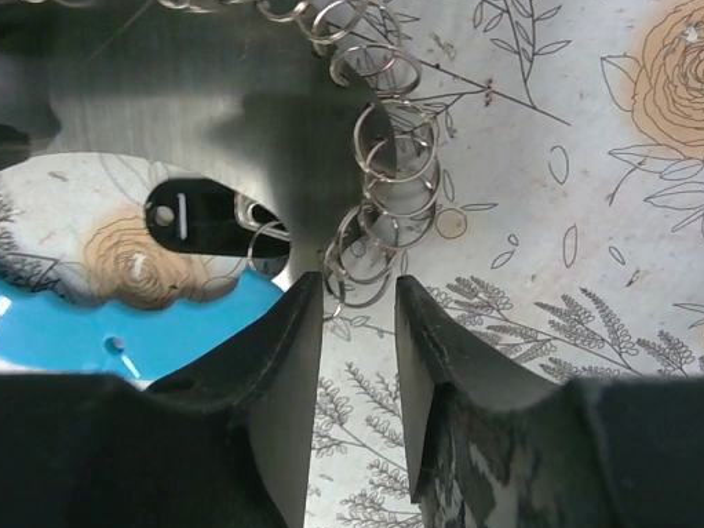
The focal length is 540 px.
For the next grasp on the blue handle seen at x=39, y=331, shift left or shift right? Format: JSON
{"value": "left"}
